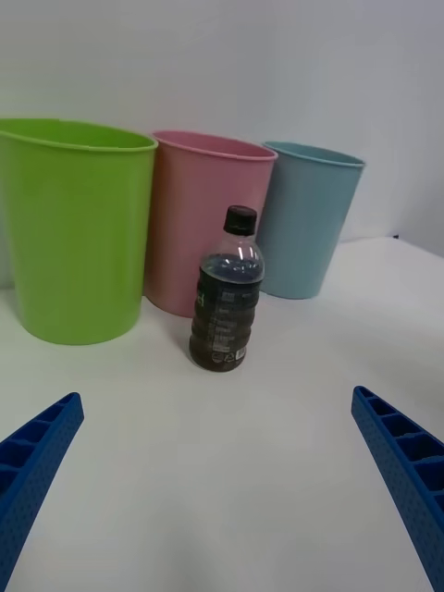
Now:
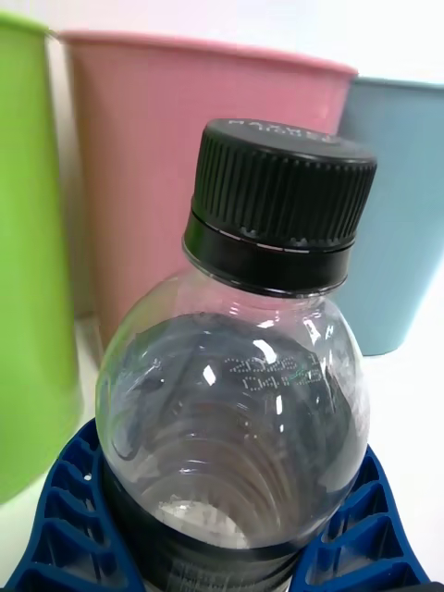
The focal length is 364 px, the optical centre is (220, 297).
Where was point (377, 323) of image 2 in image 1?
[298, 278]
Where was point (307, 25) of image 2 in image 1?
[266, 110]
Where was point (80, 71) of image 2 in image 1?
[163, 154]
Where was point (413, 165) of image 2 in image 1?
[311, 194]
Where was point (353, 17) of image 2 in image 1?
[293, 104]
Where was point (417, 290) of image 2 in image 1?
[320, 261]
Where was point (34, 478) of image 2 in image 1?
[126, 330]
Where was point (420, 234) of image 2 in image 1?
[317, 229]
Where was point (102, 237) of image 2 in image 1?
[162, 221]
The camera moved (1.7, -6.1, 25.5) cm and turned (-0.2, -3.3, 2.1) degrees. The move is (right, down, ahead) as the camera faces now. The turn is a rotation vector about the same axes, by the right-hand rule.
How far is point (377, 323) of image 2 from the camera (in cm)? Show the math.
In image 1: (298, 278)
Lens distortion: small
With the camera's turn undone = (298, 278) rotated by (0.2, 3.3, -2.1) degrees = (319, 273)
Shift in x = 319 - 377 = -58 px
Pixels from centre = 319 - 220 = 99 px
Depth = (focal length * move right - pixels from centre * move ahead) / shift = (364 * 1.7 - 99 * 25.5) / (-58) = (618.8 - 2524.5) / (-58) = -1905.7 / (-58) = 32.9 cm
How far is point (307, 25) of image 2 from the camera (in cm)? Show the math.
In image 1: (266, 110)
Lens distortion: small
With the camera's turn undone = (266, 110) rotated by (0.2, 3.3, -2.1) degrees = (281, 105)
Shift in y = 105 - 25 = 80 px
Pixels from centre = 105 - 297 = -192 px
Depth = (focal length * move down - pixels from centre * move ahead) / shift = (364 * (-6.1) - (-192) * 25.5) / 80 = (-2220.4 - (-4896)) / 80 = 2675.6 / 80 = 33.4 cm
